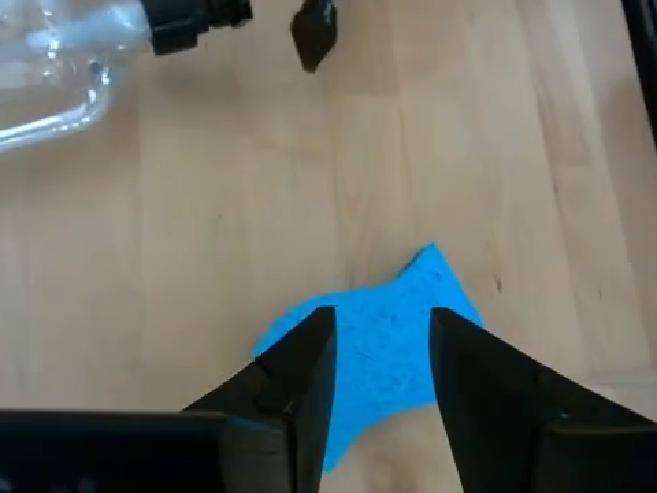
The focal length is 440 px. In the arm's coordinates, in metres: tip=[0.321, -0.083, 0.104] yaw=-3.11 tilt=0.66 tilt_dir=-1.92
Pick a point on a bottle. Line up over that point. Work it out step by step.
Bottle: pixel (7, 66)
Going straight down, the gripper lands at: (286, 349)
Error right in the picture ≈ -0.131 m
Error up in the picture ≈ 0.118 m
Picture right, in the arm's axes = (cos(yaw), sin(yaw)) = (cos(-3.11), sin(-3.11)) = (-1.000, -0.032)
Picture up, in the arm's axes = (-sin(yaw), cos(yaw)) = (0.032, -1.000)
Move = error right × picture right + error up × picture up = -0.131 × (-1.000, -0.032) + 0.118 × (0.032, -1.000) = (0.135, -0.114) m
Target = tip + move = (0.321, -0.083) + (0.135, -0.114) = (0.456, -0.197) m
Length of the move = √(0.135² + (-0.114)²) = 0.177 m
Already lined up (within 0.02 m)? 0.177 ≥ 0.02, so no
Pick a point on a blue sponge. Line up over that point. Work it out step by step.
Blue sponge: pixel (382, 371)
Going straight down, the gripper lands at: (286, 349)
Error right in the picture ≈ 0.044 m
Error up in the picture ≈ -0.011 m
Picture right, in the arm's axes = (cos(yaw), sin(yaw)) = (cos(-3.11), sin(-3.11)) = (-1.000, -0.032)
Picture up, in the arm's axes = (-sin(yaw), cos(yaw)) = (0.032, -1.000)
Move = error right × picture right + error up × picture up = 0.044 × (-1.000, -0.032) + (-0.011) × (0.032, -1.000) = (-0.044, 0.010) m
Target = tip + move = (0.321, -0.083) + (-0.044, 0.010) = (0.277, -0.073) m
Length of the move = √((-0.044)² + 0.010²) = 0.045 m
Already lined up (within 0.02 m)? 0.045 ≥ 0.02, so no
